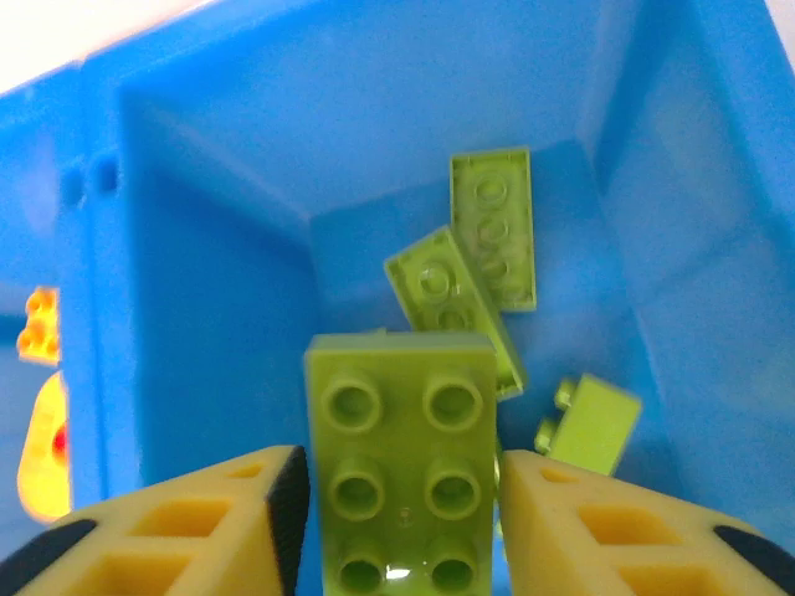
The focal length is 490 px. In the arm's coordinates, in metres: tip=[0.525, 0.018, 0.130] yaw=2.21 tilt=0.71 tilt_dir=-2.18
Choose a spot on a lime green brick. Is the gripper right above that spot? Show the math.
Lime green brick: at (401, 402)
Going straight down, the gripper lands at: (402, 472)
Error right in the picture ≈ 0.004 m
Error up in the picture ≈ 0.013 m
Picture right, in the arm's axes = (cos(yaw), sin(yaw)) = (cos(2.21), sin(2.21)) = (-0.597, 0.803)
Picture up, in the arm's axes = (-sin(yaw), cos(yaw)) = (-0.803, -0.597)
Move = error right · picture right + error up · picture up = 0.004 · (-0.597, 0.803) + 0.013 · (-0.803, -0.597) = (-0.013, -0.005) m
New position = tip + move = (0.525, 0.018) + (-0.013, -0.005) = (0.512, 0.013) m
Distance to move = √((-0.013)² + (-0.005)²) = 0.014 m
Lined up (within 0.02 m)? 0.014 < 0.02, so yes
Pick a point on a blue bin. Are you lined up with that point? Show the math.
Blue bin: at (214, 180)
Going straight down, the gripper lands at: (402, 472)
Error right in the picture ≈ -0.073 m
Error up in the picture ≈ 0.083 m
Picture right, in the arm's axes = (cos(yaw), sin(yaw)) = (cos(2.21), sin(2.21)) = (-0.597, 0.803)
Picture up, in the arm's axes = (-sin(yaw), cos(yaw)) = (-0.803, -0.597)
Move = error right · picture right + error up · picture up = -0.073 · (-0.597, 0.803) + 0.083 · (-0.803, -0.597) = (-0.023, -0.108) m
New position = tip + move = (0.525, 0.018) + (-0.023, -0.108) = (0.502, -0.090) m
Distance to move = √((-0.023)² + (-0.108)²) = 0.110 m
Lined up (within 0.02 m)? 0.110 ≥ 0.02, so no
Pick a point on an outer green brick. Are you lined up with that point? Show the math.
Outer green brick: at (490, 183)
Going straight down, the gripper lands at: (402, 472)
Error right in the picture ≈ 0.012 m
Error up in the picture ≈ 0.100 m
Picture right, in the arm's axes = (cos(yaw), sin(yaw)) = (cos(2.21), sin(2.21)) = (-0.597, 0.803)
Picture up, in the arm's axes = (-sin(yaw), cos(yaw)) = (-0.803, -0.597)
Move = error right · picture right + error up · picture up = 0.012 · (-0.597, 0.803) + 0.100 · (-0.803, -0.597) = (-0.087, -0.050) m
New position = tip + move = (0.525, 0.018) + (-0.087, -0.050) = (0.438, -0.032) m
Distance to move = √((-0.087)² + (-0.050)²) = 0.100 m
Lined up (within 0.02 m)? 0.100 ≥ 0.02, so no
